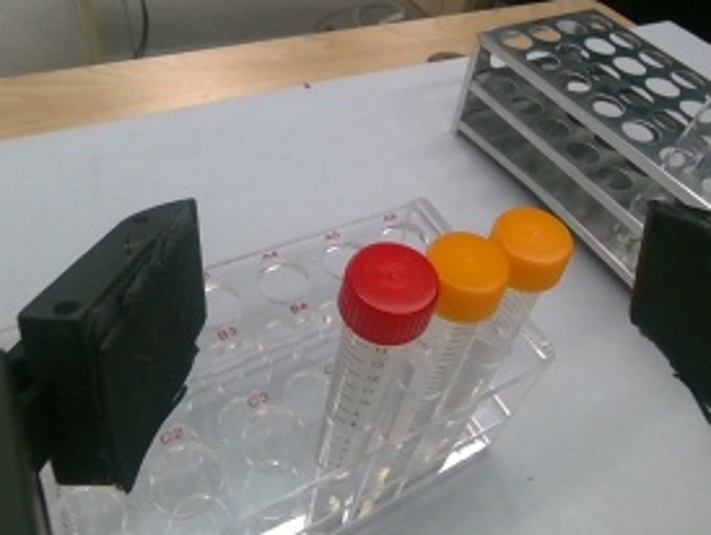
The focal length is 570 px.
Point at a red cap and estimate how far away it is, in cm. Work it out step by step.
Pixel: (390, 281)
Endpoints: (372, 342), (404, 246)
Apparent span = √((404 - 372)² + (342 - 246)²) = 101 px
True span ≈ 2.2 cm
Depth = focal length · true span / apparent span = 570 · 2.2 / 101 = 12.4 cm
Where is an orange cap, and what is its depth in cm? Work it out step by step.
Pixel: (530, 232)
Endpoints: (520, 208), (550, 286)
Apparent span = √((550 - 520)² + (286 - 208)²) = 84 px
True span ≈ 2.1 cm
Depth = focal length · true span / apparent span = 570 · 2.1 / 84 = 14.2 cm
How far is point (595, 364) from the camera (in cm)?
26.4
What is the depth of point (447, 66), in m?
0.442
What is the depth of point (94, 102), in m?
0.389
